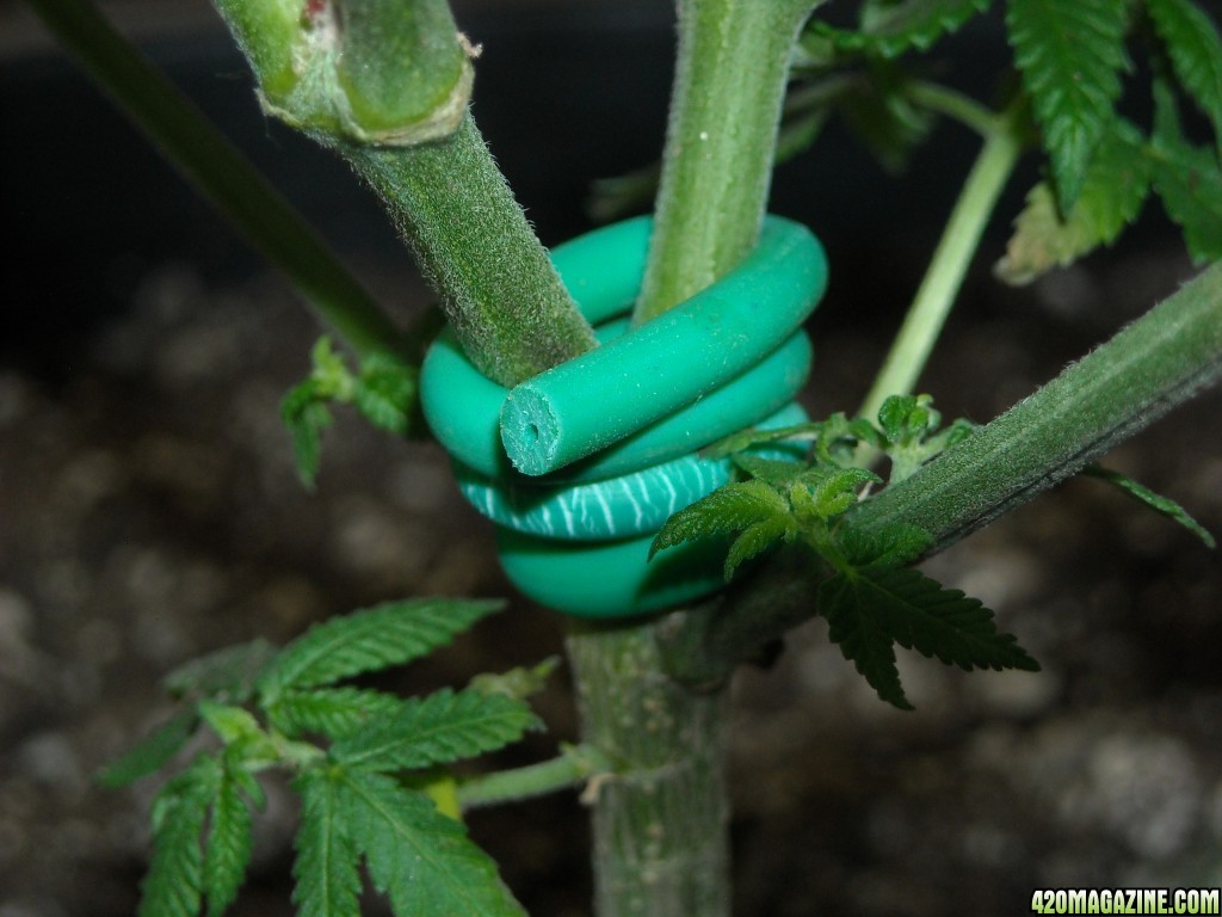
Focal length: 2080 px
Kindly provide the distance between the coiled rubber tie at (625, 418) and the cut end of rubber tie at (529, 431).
0.3 in
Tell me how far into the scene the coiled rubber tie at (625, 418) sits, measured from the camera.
6.5 in
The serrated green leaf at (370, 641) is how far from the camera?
8.3 in
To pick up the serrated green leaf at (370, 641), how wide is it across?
0.2 in
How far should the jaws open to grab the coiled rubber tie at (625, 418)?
1.5 in
